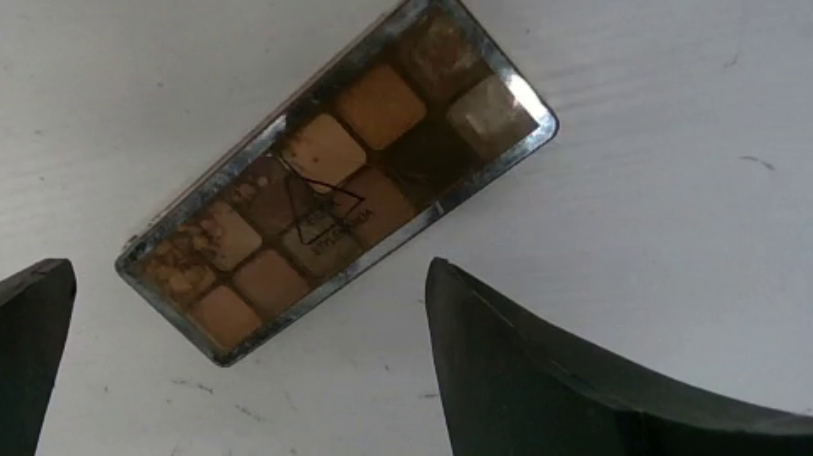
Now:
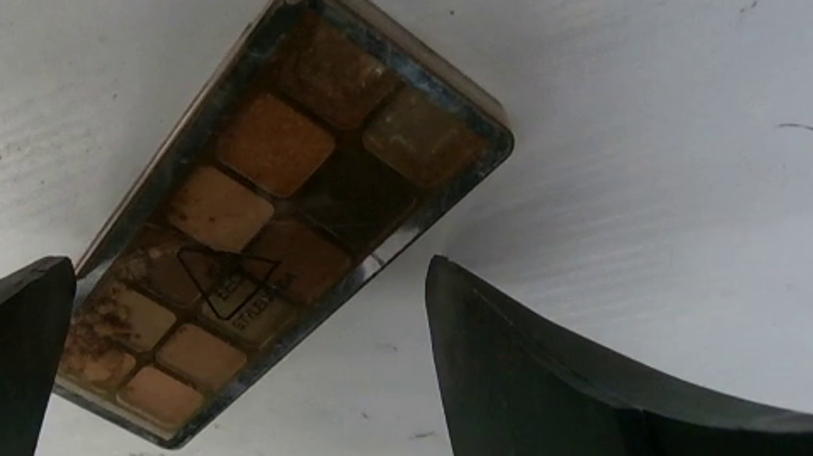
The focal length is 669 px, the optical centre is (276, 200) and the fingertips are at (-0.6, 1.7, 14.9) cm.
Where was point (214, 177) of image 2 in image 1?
[328, 124]
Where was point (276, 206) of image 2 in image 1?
[369, 156]
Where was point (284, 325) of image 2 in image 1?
[345, 263]
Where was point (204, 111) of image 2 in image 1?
[344, 64]
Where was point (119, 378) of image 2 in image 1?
[196, 293]
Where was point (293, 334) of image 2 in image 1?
[350, 271]
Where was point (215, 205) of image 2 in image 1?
[321, 147]
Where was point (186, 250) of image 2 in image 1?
[292, 178]
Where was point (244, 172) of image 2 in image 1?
[352, 123]
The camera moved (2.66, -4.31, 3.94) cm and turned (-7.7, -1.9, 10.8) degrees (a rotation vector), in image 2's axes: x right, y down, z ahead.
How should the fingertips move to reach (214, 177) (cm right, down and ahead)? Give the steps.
Same point in image 1: (328, 124)
Lens distortion: small
With the camera's turn undone = (328, 124) rotated by (7.7, 1.9, -10.8) degrees = (328, 20)
Shift in y = 20 − 177 = -157 px
Pixels from centre = 20 − 200 = -180 px
Depth = (focal length × move down − pixels from centre × move ahead) ÷ shift = (669 × (-4.31) − (-180) × 3.94) ÷ (-157) = (-2883.39 − (-709.2)) ÷ (-157) = -2174.19 ÷ (-157) = 13.8 cm
Right of the camera = (x − centre x) × depth ÷ focal length = (214 − 276) × 13.8 ÷ 669 = -1.3 cm
Down from the camera = (y − centre y) × depth ÷ focal length = (177 − 200) × 13.8 ÷ 669 = -0.5 cm
Offset = (right, down, depth) − fingertips = (-1.3, -0.5, 13.8) − (-0.6, 1.7, 14.9) = (-0.7, -2.2, -1.1) cm
Would closing now pinch that exact spot? no
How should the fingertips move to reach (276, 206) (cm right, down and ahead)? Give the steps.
Same point in image 1: (369, 156)
Lens distortion: small
With the camera's turn undone = (369, 156) rotated by (7.7, 1.9, -10.8) degrees = (375, 45)
Shift in y = 45 − 206 = -161 px
Pixels from centre = 45 − 200 = -155 px
Depth = (focal length × move down − pixels from centre × move ahead) ÷ shift = (669 × (-4.31) − (-155) × 3.94) ÷ (-161) = (-2883.39 − (-610.7)) ÷ (-161) = -2272.69 ÷ (-161) = 14.1 cm
Right of the camera = (x − centre x) × depth ÷ focal length = (276 − 276) × 14.1 ÷ 669 = 0.0 cm
Down from the camera = (y − centre y) × depth ÷ focal length = (206 − 200) × 14.1 ÷ 669 = 0.1 cm
Offset = (right, down, depth) − fingertips = (0.0, 0.1, 14.1) − (-0.6, 1.7, 14.9) = (0.6, -1.6, -0.8) cm
Would closing now pinch that exact spot? maybe
